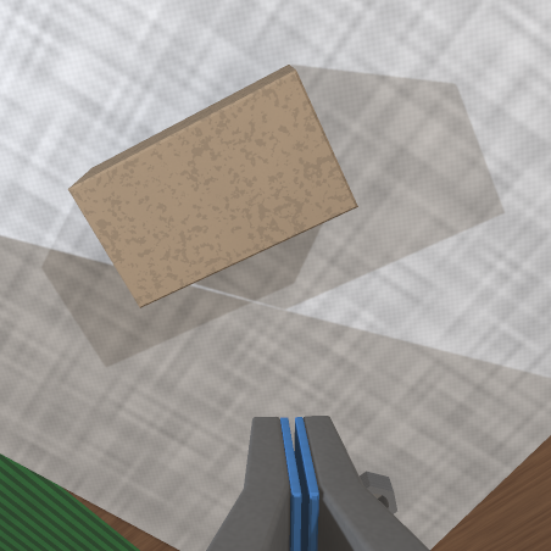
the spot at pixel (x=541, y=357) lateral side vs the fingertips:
right
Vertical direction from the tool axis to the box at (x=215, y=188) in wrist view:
up
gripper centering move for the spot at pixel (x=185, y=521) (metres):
left: 0.029 / down: 0.152
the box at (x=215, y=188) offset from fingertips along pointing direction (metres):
0.113
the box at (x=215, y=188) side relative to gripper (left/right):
left
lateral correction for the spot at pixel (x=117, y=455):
left
